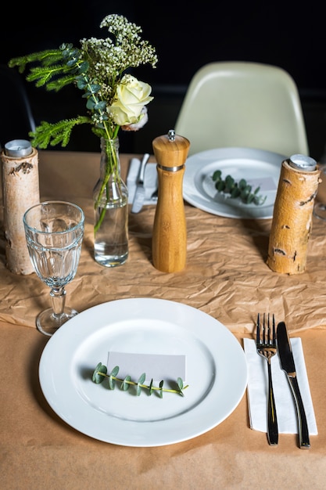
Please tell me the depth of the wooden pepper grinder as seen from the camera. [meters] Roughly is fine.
1.3

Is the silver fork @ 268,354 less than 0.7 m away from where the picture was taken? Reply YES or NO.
NO.

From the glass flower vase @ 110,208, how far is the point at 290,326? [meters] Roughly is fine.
0.3

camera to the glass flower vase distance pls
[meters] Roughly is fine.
1.3

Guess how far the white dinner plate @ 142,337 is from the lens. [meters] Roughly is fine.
1.2

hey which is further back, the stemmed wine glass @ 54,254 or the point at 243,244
point at 243,244

